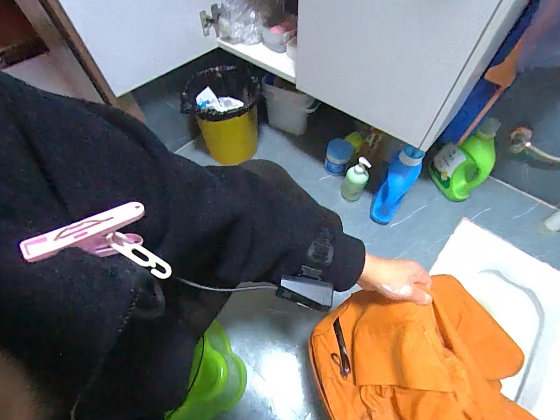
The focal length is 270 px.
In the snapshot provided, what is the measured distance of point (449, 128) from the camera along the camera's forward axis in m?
0.833

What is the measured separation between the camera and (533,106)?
718mm

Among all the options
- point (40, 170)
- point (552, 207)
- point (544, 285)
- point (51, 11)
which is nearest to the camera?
point (40, 170)

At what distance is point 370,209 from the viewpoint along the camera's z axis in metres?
0.931

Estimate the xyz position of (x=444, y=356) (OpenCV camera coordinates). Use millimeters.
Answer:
(227, 203, 372)

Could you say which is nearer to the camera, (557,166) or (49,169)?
(49,169)

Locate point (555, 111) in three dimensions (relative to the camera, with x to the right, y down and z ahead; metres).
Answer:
(0.730, -0.261, 0.713)

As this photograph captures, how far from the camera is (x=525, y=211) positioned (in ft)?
3.002

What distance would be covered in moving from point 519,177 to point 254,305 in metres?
1.001

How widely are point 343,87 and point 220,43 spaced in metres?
0.478

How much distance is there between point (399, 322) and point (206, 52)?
979 millimetres

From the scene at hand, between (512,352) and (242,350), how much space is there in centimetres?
63.6

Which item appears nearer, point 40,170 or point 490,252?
point 40,170

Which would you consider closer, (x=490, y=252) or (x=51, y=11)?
(x=51, y=11)

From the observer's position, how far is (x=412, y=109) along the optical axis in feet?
3.491

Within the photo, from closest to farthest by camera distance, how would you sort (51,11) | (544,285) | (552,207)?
(51,11)
(544,285)
(552,207)

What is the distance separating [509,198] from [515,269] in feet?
0.827

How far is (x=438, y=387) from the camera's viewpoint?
0.354 m

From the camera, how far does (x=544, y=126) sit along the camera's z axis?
0.758 m

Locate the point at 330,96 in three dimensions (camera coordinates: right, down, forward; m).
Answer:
(0.200, -0.450, 1.065)

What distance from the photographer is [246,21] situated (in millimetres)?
808

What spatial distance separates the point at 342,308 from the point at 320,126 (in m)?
0.776

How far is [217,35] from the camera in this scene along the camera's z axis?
0.861 meters
